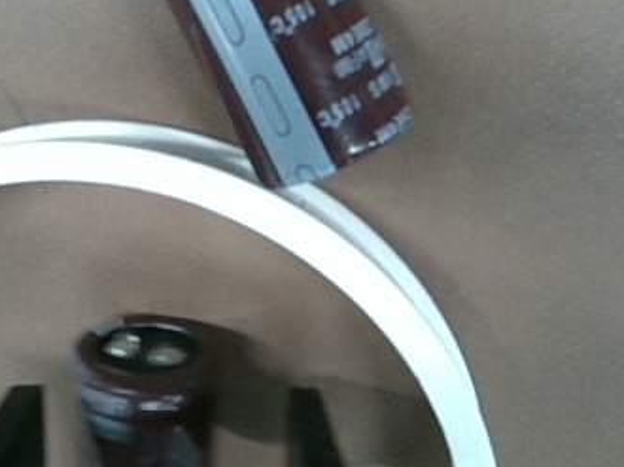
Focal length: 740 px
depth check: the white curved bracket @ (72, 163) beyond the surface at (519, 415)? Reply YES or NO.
NO

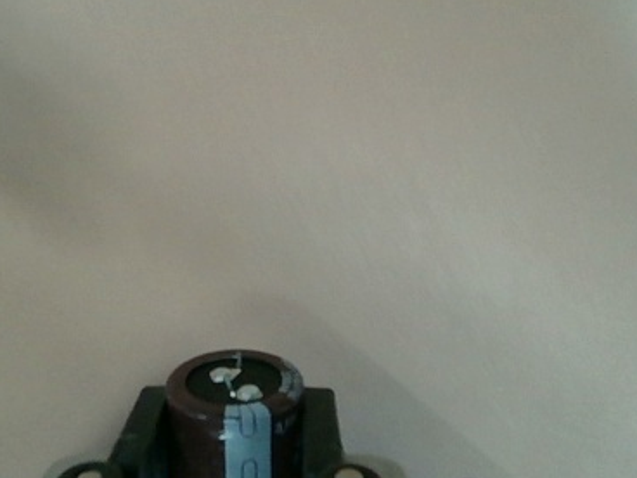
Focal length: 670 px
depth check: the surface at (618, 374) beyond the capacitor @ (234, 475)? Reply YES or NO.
YES

